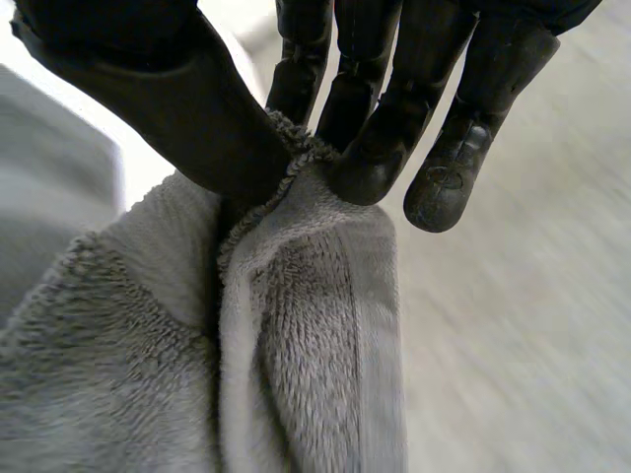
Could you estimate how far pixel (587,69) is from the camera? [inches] 21.1 in, roughly.
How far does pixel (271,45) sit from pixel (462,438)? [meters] Roughly 0.809 m.
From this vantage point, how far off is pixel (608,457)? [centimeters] Roughly 42.3 cm.
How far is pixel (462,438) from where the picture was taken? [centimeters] 49.2 cm or so.
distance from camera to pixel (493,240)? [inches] The depth is 21.1 in.
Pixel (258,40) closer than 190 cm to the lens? yes
